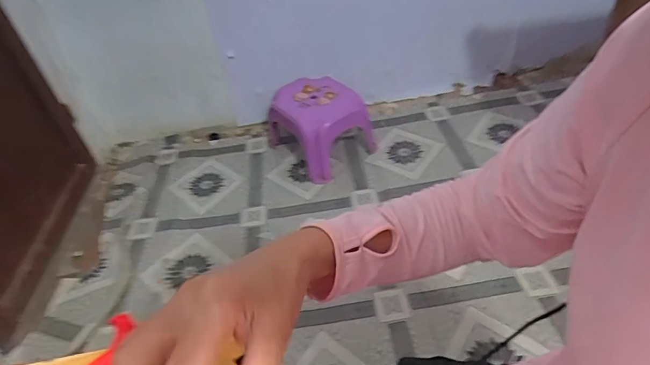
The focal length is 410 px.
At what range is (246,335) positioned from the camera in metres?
0.22

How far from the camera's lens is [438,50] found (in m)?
1.61

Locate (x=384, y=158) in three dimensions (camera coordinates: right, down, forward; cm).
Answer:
(21.9, -8.8, 152.5)

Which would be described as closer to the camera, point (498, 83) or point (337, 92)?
point (337, 92)

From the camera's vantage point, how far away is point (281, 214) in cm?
137.3

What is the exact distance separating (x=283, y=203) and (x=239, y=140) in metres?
0.46

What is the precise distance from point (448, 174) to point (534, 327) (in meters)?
0.61

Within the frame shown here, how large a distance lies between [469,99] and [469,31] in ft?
0.85

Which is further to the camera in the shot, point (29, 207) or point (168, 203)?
point (168, 203)

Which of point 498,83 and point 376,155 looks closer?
point 376,155

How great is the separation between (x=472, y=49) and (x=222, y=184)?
112.1cm

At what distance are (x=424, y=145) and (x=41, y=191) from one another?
4.279 feet

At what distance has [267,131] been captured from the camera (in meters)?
1.74

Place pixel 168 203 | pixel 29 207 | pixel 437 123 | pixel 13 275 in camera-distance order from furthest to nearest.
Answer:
pixel 437 123, pixel 168 203, pixel 29 207, pixel 13 275

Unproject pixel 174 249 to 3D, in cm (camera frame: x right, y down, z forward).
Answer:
(-47.7, 21.4, 131.3)

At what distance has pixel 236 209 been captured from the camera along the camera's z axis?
1416mm

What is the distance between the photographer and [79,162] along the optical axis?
1.58 metres

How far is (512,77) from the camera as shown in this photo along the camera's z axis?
5.643 feet

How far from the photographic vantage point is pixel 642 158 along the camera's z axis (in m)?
0.20

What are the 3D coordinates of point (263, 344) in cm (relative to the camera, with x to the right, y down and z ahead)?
(-3.3, 8.6, 21.9)

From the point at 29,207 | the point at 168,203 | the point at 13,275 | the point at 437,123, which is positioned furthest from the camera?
the point at 437,123

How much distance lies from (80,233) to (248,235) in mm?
564

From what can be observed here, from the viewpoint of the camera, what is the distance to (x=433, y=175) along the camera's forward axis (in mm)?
1428
